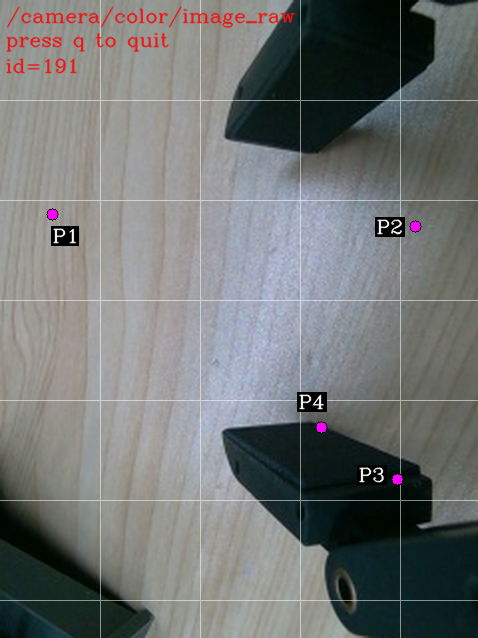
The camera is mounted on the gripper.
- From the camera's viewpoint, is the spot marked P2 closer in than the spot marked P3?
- No.
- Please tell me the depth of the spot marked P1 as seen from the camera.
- The spot marked P1 sits about 151 mm away.
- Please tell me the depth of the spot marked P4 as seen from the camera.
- The spot marked P4 sits about 103 mm away.
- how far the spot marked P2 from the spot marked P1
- I get 119 mm.
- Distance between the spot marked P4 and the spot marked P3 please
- Just about 36 mm.
